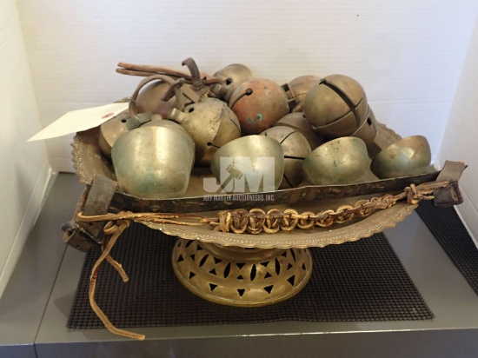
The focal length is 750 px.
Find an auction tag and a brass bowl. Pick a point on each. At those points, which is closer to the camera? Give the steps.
Auction tag: pixel (80, 121), depth ≈ 79.6 cm
Brass bowl: pixel (281, 241), depth ≈ 68.0 cm
Depths: 68.0 < 79.6
Closer to the camera: brass bowl
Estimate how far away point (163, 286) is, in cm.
80.1
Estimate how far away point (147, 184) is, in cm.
67.8
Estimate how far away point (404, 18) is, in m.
0.911
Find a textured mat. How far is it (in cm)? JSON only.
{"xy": [175, 305], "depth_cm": 77.8}
